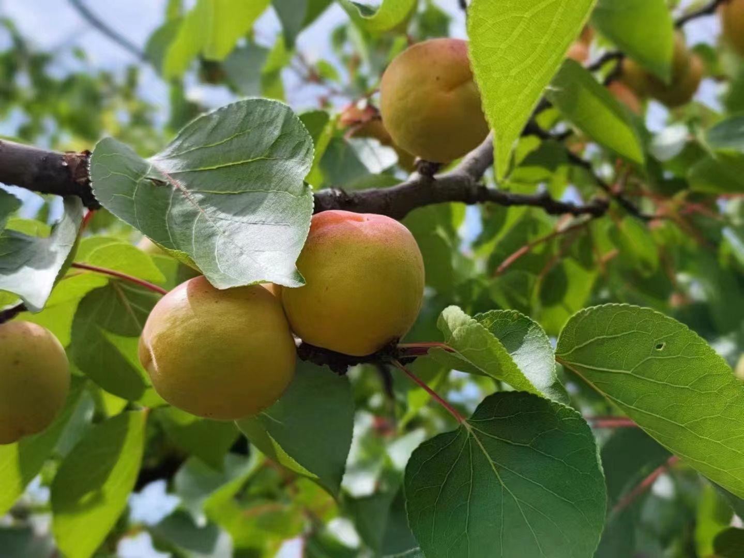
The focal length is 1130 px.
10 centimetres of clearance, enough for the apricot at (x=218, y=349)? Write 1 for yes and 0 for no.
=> 1
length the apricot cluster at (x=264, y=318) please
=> about 8.3 centimetres
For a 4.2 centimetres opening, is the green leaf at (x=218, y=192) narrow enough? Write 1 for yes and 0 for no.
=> 0
